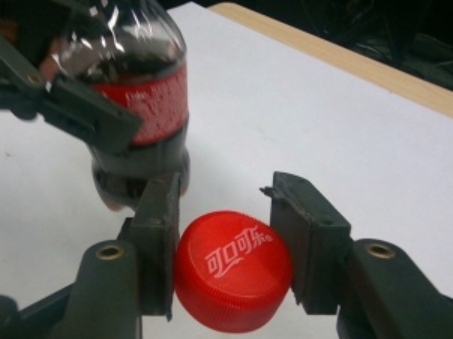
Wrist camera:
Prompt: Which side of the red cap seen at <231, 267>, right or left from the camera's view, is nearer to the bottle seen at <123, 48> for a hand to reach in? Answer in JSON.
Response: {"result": "left"}

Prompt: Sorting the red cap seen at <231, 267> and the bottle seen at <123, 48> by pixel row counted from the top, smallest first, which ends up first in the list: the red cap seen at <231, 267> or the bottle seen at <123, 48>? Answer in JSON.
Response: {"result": "the bottle"}

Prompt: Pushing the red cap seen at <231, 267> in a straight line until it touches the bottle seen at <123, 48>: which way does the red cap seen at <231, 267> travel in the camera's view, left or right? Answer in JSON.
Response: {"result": "left"}

